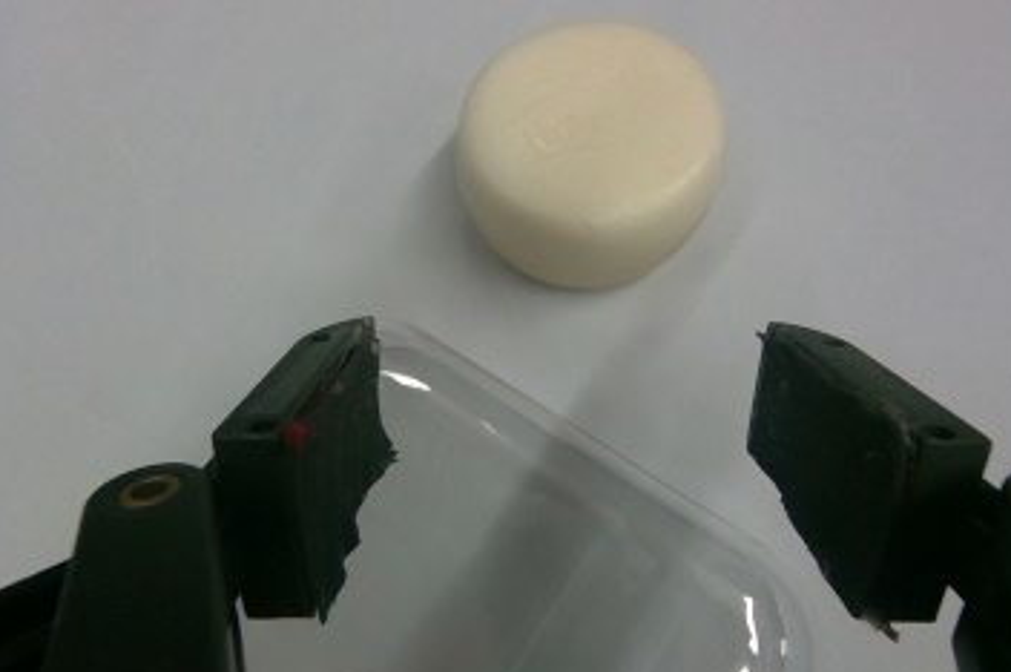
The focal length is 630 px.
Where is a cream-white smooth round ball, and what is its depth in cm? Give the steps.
Pixel: (593, 124)
Endpoints: (458, 153), (722, 153)
Size in pixels = 722 − 458 = 264 px
Real size ≈ 6.2 cm
Depth = focal length × real size / size in pixels = 630 × 6.2 / 264 = 14.8 cm
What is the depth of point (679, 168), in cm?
14.3
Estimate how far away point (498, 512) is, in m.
0.155
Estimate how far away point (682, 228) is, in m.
0.149
